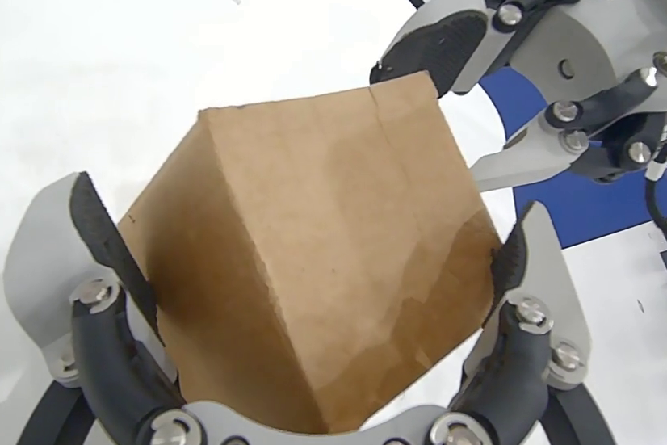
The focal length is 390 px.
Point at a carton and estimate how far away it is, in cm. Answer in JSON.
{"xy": [312, 253], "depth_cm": 9.2}
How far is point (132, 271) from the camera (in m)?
0.093
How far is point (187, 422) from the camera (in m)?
0.060
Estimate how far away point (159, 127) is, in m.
0.176
